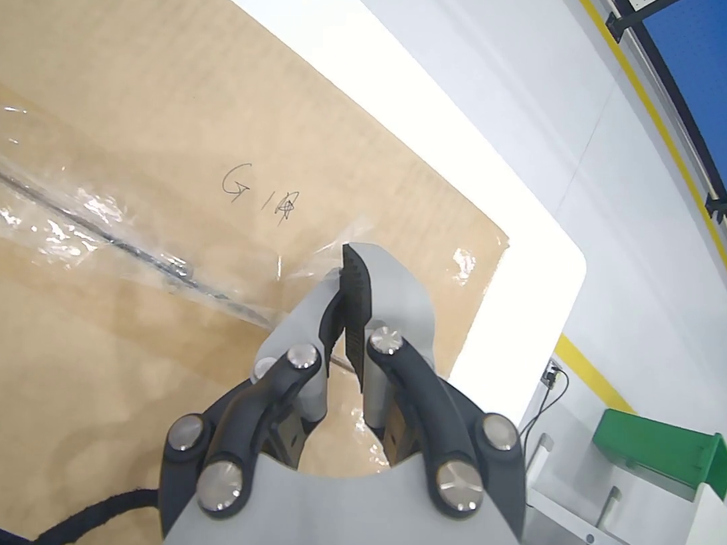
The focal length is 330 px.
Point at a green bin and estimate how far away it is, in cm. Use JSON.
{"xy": [673, 457], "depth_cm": 118.8}
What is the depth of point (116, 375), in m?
0.128
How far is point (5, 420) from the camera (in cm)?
11.3
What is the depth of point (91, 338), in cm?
12.5
